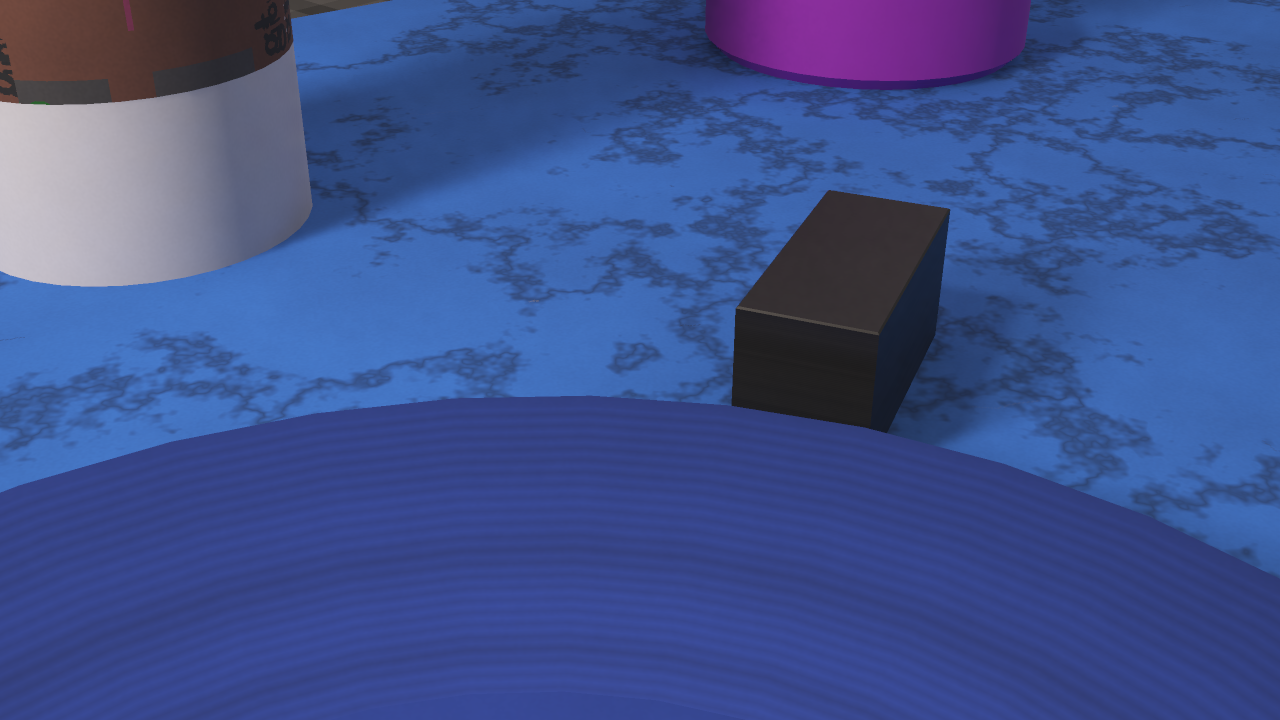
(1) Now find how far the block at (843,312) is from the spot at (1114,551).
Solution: In the real scene, the spot at (1114,551) and the block at (843,312) are separated by 5.9 cm, point to point.
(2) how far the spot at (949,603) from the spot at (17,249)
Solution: Going straight from the spot at (949,603) to the spot at (17,249) covers 21.2 cm.
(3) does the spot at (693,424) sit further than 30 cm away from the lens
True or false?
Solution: False.
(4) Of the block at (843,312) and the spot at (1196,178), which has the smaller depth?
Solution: Of the block at (843,312) and the spot at (1196,178), nearest the camera position is the block at (843,312).
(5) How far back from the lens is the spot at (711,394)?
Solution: The spot at (711,394) is at a depth of 25.9 cm.
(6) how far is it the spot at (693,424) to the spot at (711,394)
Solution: The spot at (711,394) lies at a distance from the spot at (693,424) of about 4.3 cm.
